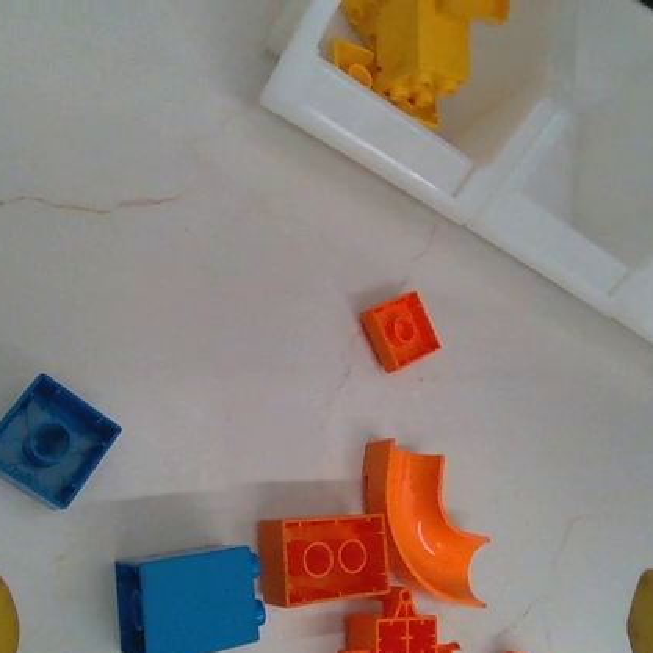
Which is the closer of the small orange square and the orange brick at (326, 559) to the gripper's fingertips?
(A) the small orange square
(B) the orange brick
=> B
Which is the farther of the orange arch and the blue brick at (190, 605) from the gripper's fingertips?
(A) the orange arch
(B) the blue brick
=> A
